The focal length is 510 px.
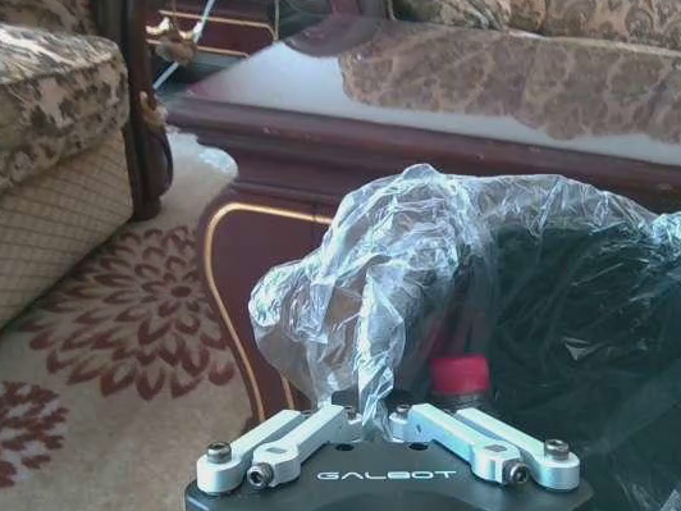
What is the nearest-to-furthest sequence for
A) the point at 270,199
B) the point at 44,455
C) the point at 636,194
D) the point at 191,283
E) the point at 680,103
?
the point at 636,194 → the point at 270,199 → the point at 680,103 → the point at 44,455 → the point at 191,283

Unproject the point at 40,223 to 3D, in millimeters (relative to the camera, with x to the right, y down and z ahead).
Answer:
(-516, -55, 870)

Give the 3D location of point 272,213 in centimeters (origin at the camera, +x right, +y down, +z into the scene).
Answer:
(-6.5, -3.9, 48.0)

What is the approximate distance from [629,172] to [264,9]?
1.40 meters

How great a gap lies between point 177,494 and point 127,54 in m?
0.86

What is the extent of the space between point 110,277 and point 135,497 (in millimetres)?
535

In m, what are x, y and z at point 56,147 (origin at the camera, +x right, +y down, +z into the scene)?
(-0.439, -0.166, 0.788)

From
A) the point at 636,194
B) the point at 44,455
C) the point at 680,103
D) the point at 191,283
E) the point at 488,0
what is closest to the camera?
the point at 636,194

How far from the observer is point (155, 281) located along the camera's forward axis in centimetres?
105.6

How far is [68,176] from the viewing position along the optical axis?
925 millimetres

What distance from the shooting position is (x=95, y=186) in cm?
102.0

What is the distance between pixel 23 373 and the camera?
0.80 meters

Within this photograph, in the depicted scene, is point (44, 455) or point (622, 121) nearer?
point (622, 121)

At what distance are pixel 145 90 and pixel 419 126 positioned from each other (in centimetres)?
89.8

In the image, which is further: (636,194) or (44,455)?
(44,455)

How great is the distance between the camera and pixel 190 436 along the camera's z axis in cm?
72.9

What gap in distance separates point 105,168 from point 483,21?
110.6 centimetres

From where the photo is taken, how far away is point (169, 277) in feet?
3.51

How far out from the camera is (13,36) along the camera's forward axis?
2.679ft

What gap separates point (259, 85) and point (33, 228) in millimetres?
598

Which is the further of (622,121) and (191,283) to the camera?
(191,283)

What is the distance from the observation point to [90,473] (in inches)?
26.02

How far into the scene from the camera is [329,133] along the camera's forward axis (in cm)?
40.3
